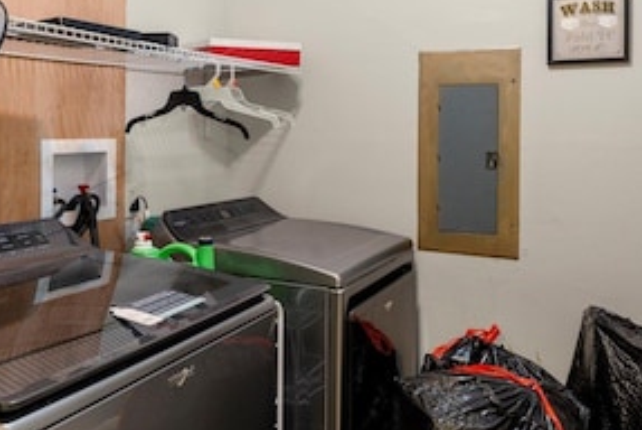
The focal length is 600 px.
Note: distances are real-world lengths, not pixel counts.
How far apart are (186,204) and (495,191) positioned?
1.18m

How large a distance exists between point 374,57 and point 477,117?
46 centimetres

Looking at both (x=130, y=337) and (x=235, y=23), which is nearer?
(x=130, y=337)

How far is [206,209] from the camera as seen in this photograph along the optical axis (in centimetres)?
213

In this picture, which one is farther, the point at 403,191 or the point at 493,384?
the point at 403,191

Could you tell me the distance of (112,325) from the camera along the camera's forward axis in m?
1.13

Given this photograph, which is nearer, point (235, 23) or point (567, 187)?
point (567, 187)

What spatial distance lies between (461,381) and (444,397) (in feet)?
0.23

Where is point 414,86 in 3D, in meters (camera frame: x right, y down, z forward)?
(0.35, -0.50, 2.25)

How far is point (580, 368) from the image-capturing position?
192 centimetres

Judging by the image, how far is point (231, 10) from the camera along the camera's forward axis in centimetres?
253

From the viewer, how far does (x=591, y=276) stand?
6.86ft

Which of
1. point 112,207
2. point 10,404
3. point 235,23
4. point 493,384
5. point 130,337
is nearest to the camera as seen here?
point 10,404

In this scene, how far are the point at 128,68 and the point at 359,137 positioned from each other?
91cm

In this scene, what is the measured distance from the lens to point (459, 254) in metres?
2.26

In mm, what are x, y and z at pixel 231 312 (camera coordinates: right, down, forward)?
(-193, 195, 1314)

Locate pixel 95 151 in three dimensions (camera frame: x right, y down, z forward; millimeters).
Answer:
(-736, -215, 1917)

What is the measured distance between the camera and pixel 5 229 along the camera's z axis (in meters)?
1.50

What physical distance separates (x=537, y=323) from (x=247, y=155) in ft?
4.23

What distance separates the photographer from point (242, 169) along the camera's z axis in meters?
2.60

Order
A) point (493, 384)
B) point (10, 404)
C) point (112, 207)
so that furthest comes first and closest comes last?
point (112, 207) > point (493, 384) > point (10, 404)

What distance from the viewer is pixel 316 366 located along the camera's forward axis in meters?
1.78

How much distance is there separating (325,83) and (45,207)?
1162 mm
